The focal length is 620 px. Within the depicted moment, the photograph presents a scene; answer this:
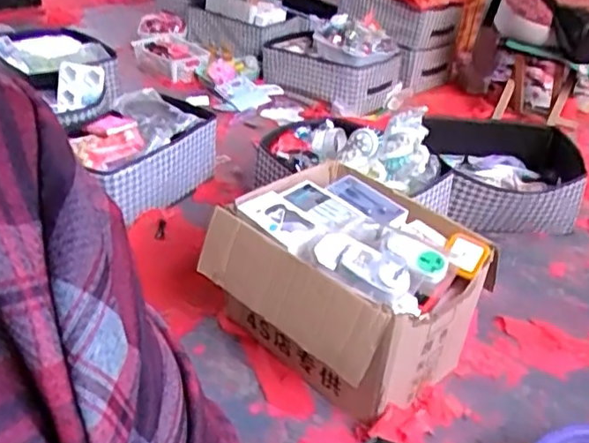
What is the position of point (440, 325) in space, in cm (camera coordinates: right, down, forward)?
(23.2, 16.5, 98.5)

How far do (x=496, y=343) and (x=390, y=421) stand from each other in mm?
400

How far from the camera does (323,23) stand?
2.70m

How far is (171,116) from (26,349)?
162.0 centimetres

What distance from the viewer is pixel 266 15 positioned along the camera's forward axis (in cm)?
276.9

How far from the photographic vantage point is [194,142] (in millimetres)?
1711

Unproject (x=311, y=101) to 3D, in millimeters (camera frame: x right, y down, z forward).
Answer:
(68, -474, 2440)

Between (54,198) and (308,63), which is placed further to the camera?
(308,63)

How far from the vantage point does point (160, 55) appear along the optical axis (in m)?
2.68

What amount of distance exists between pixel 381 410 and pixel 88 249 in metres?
0.89

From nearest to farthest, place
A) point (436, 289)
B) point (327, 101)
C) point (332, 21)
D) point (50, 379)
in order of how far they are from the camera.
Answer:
point (50, 379)
point (436, 289)
point (327, 101)
point (332, 21)

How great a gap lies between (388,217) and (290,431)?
405 millimetres

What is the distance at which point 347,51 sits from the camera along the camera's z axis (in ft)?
8.08

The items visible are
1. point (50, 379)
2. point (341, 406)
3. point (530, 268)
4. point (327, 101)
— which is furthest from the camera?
point (327, 101)

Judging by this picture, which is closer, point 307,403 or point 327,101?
point 307,403

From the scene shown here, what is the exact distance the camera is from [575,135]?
2.04 metres

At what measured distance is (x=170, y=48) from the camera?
2710mm

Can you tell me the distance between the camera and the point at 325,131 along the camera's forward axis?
1.71 metres

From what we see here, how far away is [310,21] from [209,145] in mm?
1377

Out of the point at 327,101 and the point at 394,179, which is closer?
the point at 394,179

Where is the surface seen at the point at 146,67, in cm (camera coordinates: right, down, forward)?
(-63.9, -66.5, 266.6)

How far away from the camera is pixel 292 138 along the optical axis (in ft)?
5.56

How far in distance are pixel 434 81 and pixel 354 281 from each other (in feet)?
6.53
